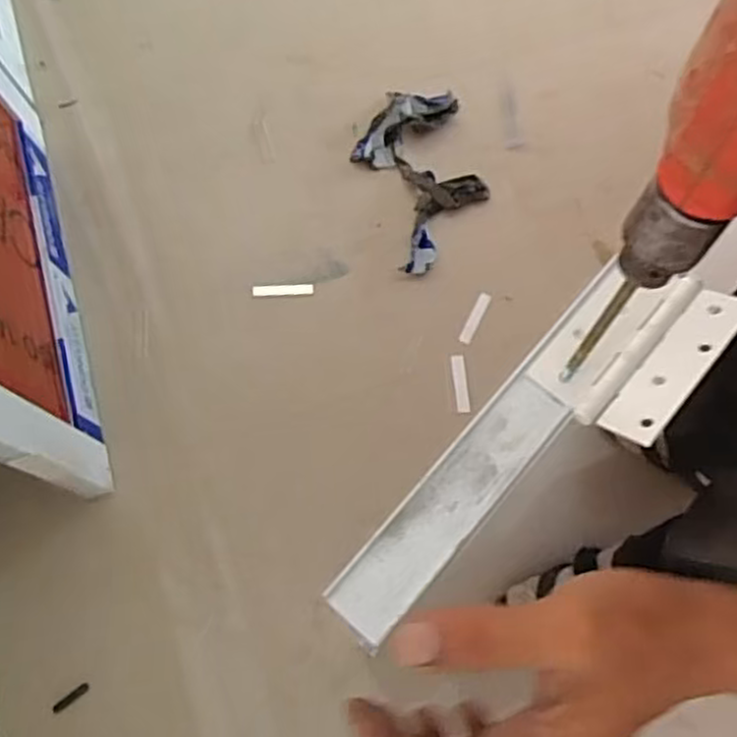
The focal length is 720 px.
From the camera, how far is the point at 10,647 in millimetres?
1069

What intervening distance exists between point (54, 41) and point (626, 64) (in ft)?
3.874

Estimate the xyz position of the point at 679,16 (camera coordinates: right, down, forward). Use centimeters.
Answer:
(62.7, -70.9, 144.3)

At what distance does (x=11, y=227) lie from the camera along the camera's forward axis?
1164mm

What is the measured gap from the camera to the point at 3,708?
104.3cm

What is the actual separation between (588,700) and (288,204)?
123.6 centimetres

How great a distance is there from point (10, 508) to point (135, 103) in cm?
83.1

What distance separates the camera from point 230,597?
3.730ft

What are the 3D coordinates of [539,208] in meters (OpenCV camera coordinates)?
(0.321, -0.298, 1.341)

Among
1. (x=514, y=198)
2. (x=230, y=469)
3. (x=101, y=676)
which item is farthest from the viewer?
(x=514, y=198)

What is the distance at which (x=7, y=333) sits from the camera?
102.4 cm

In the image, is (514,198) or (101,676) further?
(514,198)

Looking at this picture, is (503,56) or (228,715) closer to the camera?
(228,715)

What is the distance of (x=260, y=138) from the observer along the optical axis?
1.413m

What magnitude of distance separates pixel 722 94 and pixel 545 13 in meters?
1.479

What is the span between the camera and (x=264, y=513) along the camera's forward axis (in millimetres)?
1202

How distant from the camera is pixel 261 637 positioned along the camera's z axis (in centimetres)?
110.6

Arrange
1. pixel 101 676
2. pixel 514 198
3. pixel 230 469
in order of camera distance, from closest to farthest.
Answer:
pixel 101 676
pixel 230 469
pixel 514 198

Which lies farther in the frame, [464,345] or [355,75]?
[355,75]

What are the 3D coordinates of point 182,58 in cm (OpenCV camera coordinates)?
(-38.3, -63.9, 149.8)

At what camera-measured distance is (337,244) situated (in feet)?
4.533

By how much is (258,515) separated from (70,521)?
11.66 inches

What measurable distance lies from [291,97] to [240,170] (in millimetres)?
197
